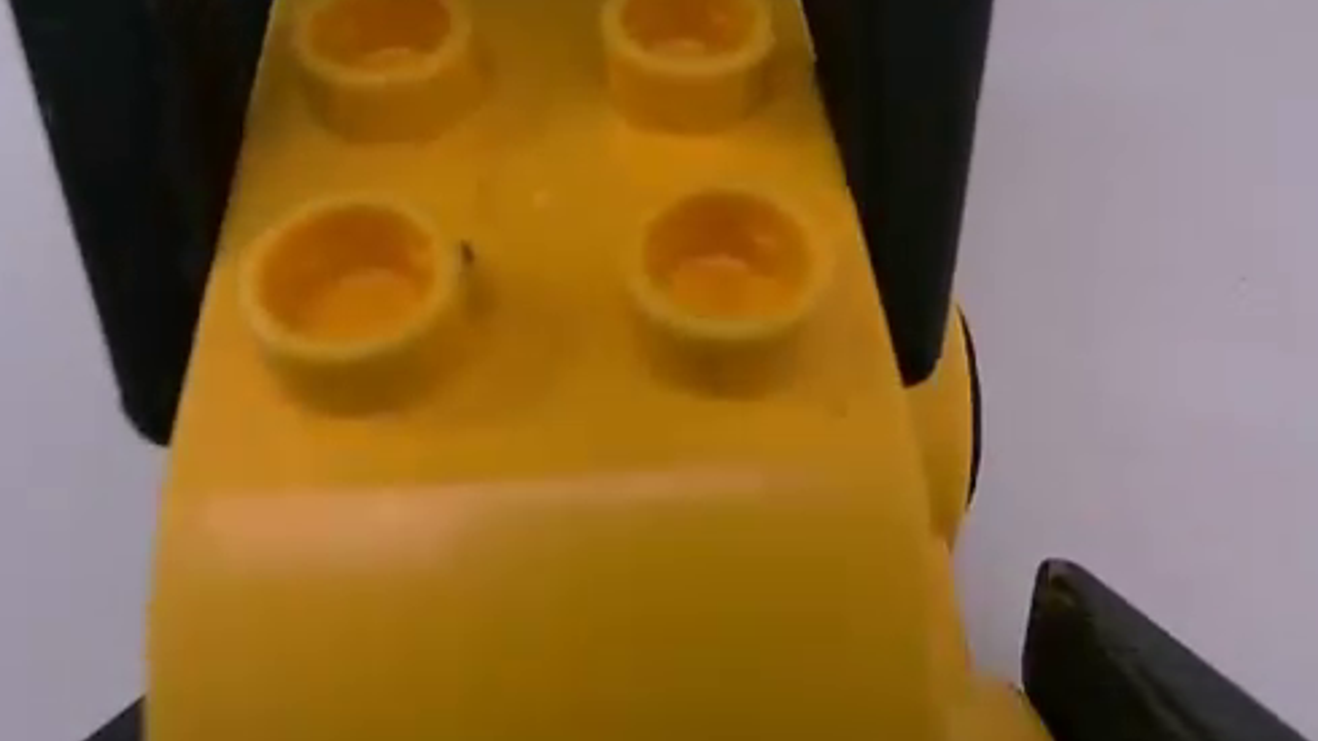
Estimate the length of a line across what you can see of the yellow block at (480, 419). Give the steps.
Actual size ≈ 3.2 cm
Edges: (179, 419), (909, 419)
Apparent size = 909 − 179 = 730 px
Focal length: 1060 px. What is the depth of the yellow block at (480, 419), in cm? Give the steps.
Depth = focal length × actual size ÷ apparent size = 1060 × 3.2 ÷ 730 = 4.6 cm
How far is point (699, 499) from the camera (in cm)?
4.4
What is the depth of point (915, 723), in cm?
4.4
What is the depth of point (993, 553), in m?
0.12
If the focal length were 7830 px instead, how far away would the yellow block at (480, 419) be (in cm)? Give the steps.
Depth = focal length × actual size ÷ apparent size = 7830 × 3.2 ÷ 730 = 34.3 cm
